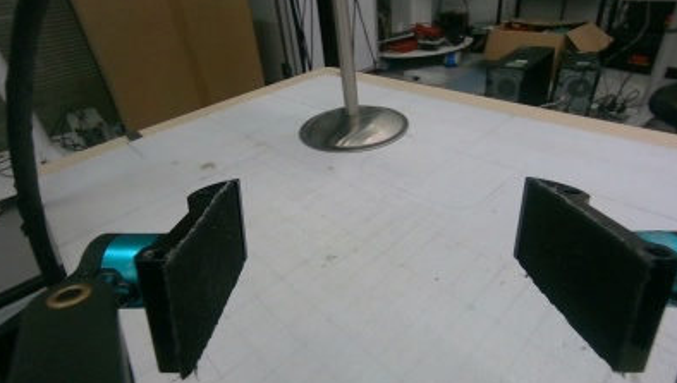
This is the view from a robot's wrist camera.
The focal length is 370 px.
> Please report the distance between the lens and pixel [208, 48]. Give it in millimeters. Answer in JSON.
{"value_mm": 1772}
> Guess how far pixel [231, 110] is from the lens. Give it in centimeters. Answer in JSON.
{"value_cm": 62.3}
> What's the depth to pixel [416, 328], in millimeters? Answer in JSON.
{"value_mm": 236}
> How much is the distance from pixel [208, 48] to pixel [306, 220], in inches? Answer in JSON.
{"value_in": 66.8}
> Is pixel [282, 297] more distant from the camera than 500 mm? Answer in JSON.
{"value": false}
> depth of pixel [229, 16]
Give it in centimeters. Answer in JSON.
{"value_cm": 179.1}
